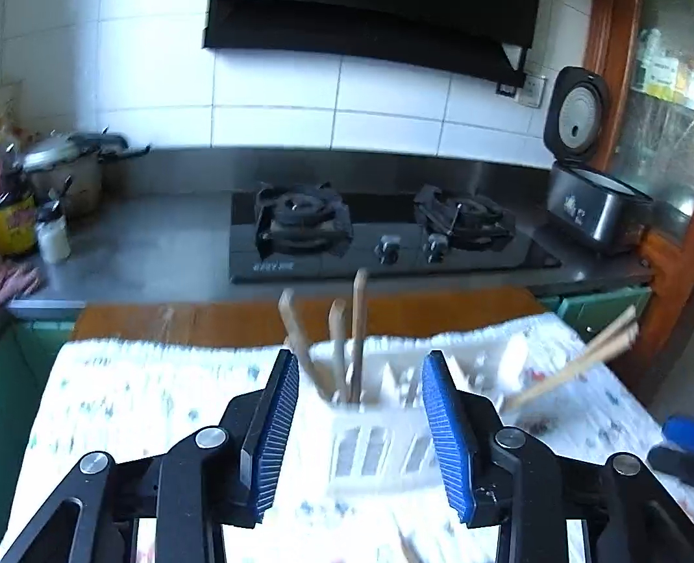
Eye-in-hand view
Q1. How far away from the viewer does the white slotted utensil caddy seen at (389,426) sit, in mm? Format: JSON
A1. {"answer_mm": 287}

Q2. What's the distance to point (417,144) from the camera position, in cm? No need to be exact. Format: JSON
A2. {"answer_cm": 113}

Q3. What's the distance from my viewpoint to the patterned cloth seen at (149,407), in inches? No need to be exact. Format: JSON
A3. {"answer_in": 16}

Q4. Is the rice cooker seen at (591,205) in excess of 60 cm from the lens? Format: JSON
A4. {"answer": true}

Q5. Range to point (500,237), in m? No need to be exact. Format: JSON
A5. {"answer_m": 0.97}

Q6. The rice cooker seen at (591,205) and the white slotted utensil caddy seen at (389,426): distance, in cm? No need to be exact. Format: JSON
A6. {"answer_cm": 94}

